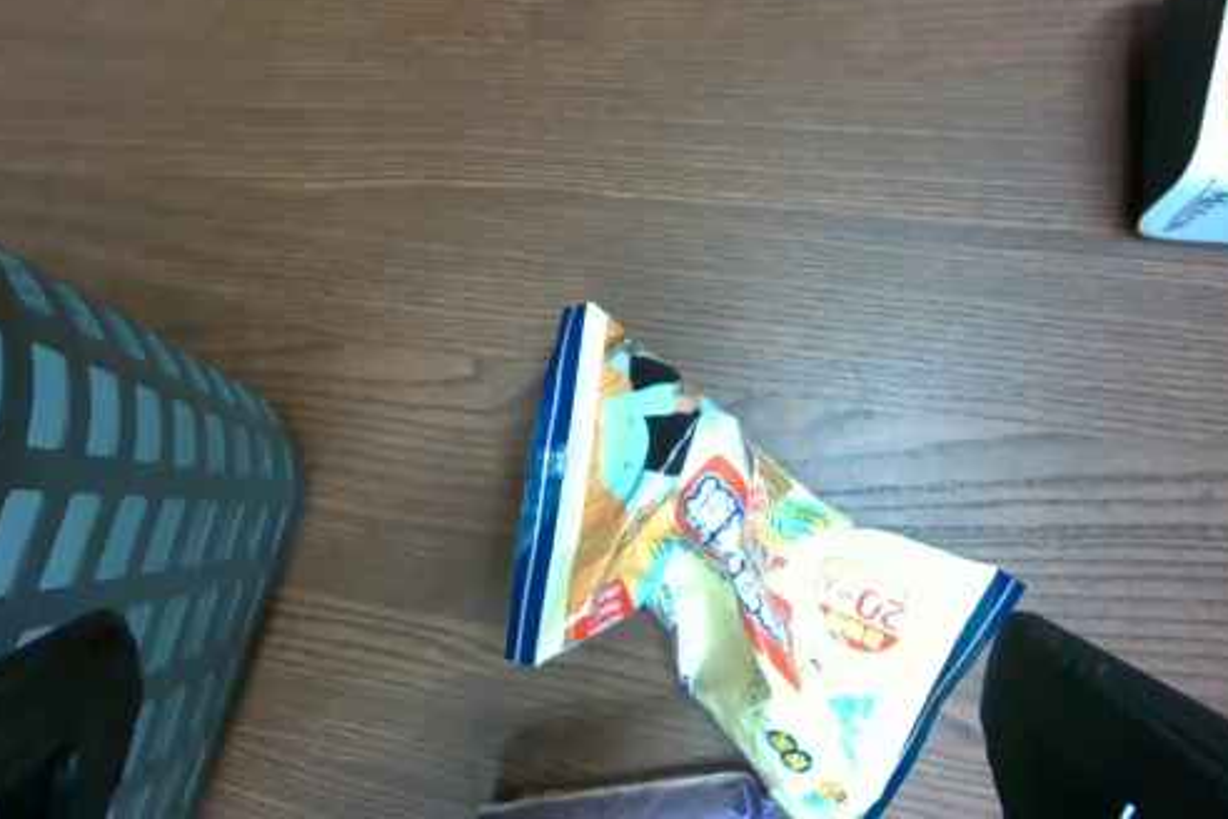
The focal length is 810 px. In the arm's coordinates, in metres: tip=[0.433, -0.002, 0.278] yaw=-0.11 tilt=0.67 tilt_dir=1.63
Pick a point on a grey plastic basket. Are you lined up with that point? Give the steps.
Grey plastic basket: pixel (21, 473)
Where the gripper would land if lowered straight down: (615, 579)
Error right in the image ≈ -0.130 m
Error up in the image ≈ 0.027 m
Image right, in the arm's axes = (cos(yaw), sin(yaw)) = (cos(-0.11), sin(-0.11)) = (0.994, -0.110)
Image up, in the arm's axes = (-sin(yaw), cos(yaw)) = (0.110, 0.994)
Move = error right · image right + error up · image up = -0.130 · (0.994, -0.110) + 0.027 · (0.110, 0.994) = (-0.126, 0.041) m
Target = tip + move = (0.433, -0.002) + (-0.126, 0.041) = (0.307, 0.039) m
Distance to move = √((-0.126)² + 0.041²) = 0.133 m
Lined up (within 0.02 m)? 0.133 ≥ 0.02, so no
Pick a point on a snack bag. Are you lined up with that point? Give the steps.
Snack bag: pixel (834, 620)
Where the gripper would land if lowered straight down: (615, 579)
Error right in the image ≈ 0.084 m
Error up in the image ≈ -0.016 m
Image right, in the arm's axes = (cos(yaw), sin(yaw)) = (cos(-0.11), sin(-0.11)) = (0.994, -0.110)
Image up, in the arm's axes = (-sin(yaw), cos(yaw)) = (0.110, 0.994)
Move = error right · image right + error up · image up = 0.084 · (0.994, -0.110) + (-0.016) · (0.110, 0.994) = (0.082, -0.025) m
Target = tip + move = (0.433, -0.002) + (0.082, -0.025) = (0.515, -0.027) m
Distance to move = √(0.082² + (-0.025)²) = 0.086 m
Lined up (within 0.02 m)? 0.086 ≥ 0.02, so no
